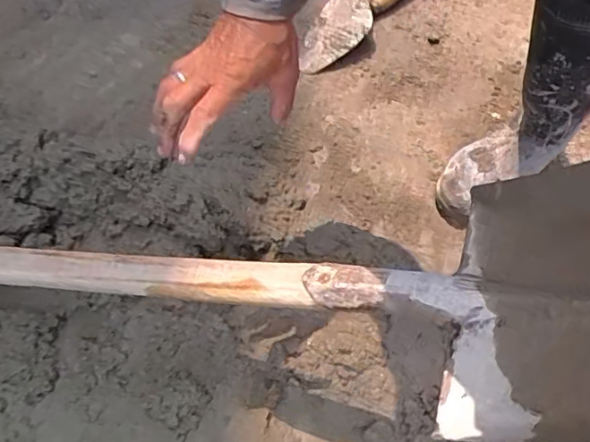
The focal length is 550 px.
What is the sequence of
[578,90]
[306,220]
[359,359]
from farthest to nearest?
[306,220] → [359,359] → [578,90]

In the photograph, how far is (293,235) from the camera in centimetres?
72.7

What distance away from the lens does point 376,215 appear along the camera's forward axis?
782 mm

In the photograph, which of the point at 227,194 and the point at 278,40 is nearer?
the point at 278,40

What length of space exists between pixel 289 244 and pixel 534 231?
0.355 m

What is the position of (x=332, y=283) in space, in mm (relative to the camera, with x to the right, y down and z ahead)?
(35, 54, 477)

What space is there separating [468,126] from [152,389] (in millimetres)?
587

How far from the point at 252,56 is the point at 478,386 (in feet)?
1.075

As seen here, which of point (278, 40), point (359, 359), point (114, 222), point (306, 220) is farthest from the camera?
point (114, 222)

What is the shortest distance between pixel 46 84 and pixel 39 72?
0.102ft

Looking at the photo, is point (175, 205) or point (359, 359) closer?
point (359, 359)

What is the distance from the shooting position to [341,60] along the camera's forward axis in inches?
35.46

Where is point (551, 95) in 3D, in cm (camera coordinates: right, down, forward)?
(31.0, -15.3, 61.6)

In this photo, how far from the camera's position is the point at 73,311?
785 mm

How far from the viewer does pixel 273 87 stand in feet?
1.679

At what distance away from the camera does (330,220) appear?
0.754 metres

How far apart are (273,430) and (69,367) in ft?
0.903

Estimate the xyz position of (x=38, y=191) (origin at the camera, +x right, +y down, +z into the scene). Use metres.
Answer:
(-0.338, -0.041, 0.828)

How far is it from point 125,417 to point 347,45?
0.628m

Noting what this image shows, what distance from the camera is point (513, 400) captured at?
37.8 cm

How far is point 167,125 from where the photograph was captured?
0.499 meters

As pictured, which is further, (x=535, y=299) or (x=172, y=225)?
(x=172, y=225)

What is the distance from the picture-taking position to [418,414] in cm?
67.6
